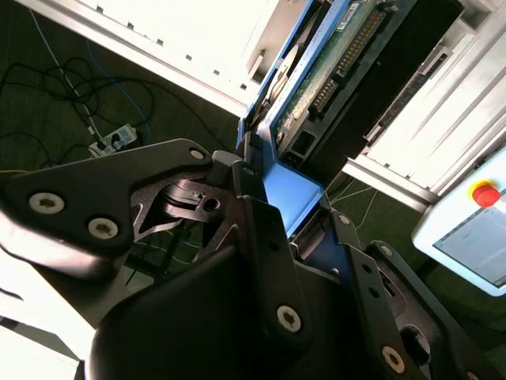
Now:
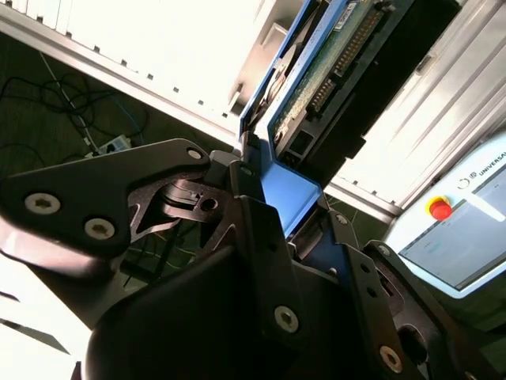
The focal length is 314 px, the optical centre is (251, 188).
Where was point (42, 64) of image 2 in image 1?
[44, 48]
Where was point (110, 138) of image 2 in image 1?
[115, 127]
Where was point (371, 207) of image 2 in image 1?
[404, 192]
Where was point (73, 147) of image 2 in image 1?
[77, 137]
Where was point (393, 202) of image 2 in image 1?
[428, 188]
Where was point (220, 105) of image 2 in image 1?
[239, 75]
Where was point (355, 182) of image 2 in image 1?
[386, 165]
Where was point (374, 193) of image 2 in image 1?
[407, 177]
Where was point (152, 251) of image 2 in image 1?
[157, 245]
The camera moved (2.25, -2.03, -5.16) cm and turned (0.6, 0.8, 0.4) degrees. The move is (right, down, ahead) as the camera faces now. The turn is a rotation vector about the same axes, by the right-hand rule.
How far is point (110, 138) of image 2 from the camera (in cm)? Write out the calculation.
In image 1: (115, 127)
Lens distortion: small
With the camera's turn undone = (115, 127) rotated by (-0.6, -0.8, -0.4) degrees = (110, 131)
Shift in y = 131 − 138 = -7 px, too small to triangulate
Depth by eye ≈ 139.0 cm
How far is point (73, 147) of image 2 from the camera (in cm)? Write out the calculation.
In image 1: (77, 137)
Lens distortion: small
With the camera's turn undone = (77, 137) rotated by (-0.6, -0.8, -0.4) degrees = (71, 141)
Shift in y = 141 − 147 = -6 px, too small to triangulate
Depth by eye ≈ 141.7 cm
